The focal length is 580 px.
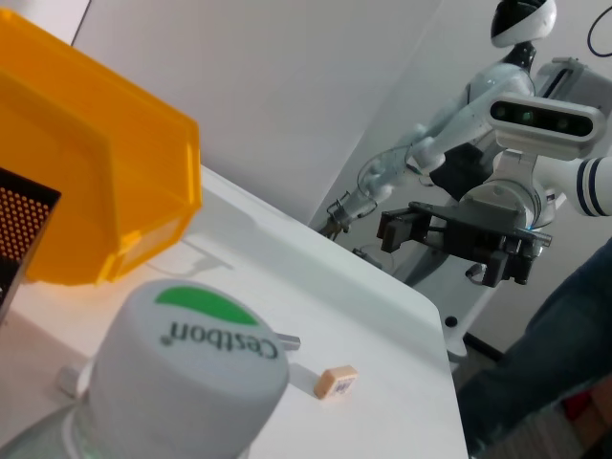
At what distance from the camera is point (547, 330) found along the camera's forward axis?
1.316 metres

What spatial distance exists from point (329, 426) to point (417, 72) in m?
1.981

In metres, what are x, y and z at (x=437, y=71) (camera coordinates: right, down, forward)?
(0.517, -0.601, 2.188)

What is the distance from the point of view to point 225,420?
9.3 cm

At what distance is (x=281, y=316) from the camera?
20.41 inches

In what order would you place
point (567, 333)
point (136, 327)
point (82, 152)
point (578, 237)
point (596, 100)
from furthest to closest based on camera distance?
point (578, 237) → point (596, 100) → point (567, 333) → point (82, 152) → point (136, 327)

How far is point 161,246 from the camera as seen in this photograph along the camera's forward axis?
44.7cm

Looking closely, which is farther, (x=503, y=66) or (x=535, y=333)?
(x=503, y=66)

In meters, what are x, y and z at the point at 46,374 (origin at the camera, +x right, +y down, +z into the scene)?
(-0.137, 0.078, 0.320)

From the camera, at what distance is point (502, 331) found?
2709 millimetres

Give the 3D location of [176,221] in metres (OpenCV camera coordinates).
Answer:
(-0.094, -0.008, 0.450)

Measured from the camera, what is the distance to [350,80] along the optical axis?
0.774 metres

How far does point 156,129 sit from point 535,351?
3.715 ft

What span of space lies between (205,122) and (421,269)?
4.678ft

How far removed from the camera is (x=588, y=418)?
9.018ft

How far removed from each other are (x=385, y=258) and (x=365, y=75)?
1540 mm

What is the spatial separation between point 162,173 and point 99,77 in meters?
0.088

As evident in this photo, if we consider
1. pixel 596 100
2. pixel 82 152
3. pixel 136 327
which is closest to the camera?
pixel 136 327

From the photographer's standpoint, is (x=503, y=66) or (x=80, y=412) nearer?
(x=80, y=412)

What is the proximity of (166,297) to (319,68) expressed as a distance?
27.91 inches

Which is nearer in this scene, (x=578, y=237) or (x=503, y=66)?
(x=503, y=66)

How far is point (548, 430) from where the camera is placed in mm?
2504

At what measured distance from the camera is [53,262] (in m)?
0.371
